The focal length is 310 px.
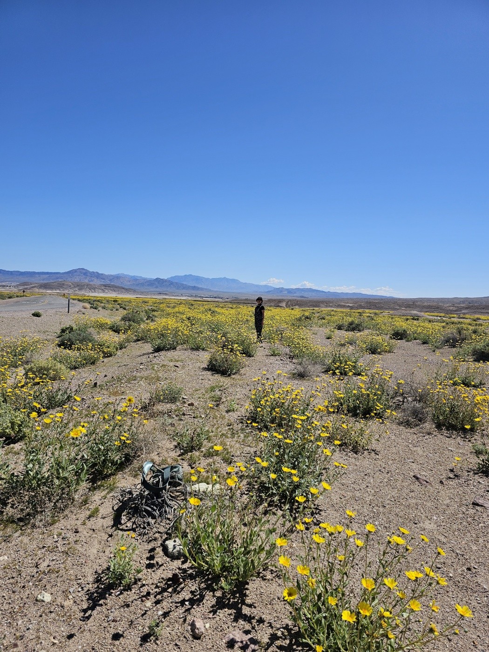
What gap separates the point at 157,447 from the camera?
4996 mm

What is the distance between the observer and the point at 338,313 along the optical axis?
1858 inches

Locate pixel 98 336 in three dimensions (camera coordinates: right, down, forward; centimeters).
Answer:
(-710, 49, 1513)

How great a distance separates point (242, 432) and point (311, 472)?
169cm

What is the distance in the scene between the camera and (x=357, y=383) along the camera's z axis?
7758mm

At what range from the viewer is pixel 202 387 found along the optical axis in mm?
8180

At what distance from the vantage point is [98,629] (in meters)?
2.42

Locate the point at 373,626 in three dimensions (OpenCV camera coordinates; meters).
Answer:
(0.87, 2.04, 2.12)

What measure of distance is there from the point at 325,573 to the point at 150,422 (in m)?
4.21

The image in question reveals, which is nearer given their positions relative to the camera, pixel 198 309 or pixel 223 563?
pixel 223 563

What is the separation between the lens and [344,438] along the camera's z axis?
18.8 ft

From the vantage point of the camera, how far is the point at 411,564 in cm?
329

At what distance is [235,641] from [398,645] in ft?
3.89

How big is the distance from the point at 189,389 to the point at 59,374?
3.58m

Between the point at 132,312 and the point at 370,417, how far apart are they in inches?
850

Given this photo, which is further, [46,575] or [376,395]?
[376,395]

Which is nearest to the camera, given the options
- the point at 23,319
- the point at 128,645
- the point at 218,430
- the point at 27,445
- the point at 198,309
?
the point at 128,645

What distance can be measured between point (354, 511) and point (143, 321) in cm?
1966

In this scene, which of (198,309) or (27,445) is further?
(198,309)

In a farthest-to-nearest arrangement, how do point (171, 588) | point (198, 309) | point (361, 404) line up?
point (198, 309) > point (361, 404) > point (171, 588)

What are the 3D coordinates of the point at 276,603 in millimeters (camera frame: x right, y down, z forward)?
(285, 2444, 2748)

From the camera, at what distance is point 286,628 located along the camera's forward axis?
2516 mm

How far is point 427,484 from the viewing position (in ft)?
15.5
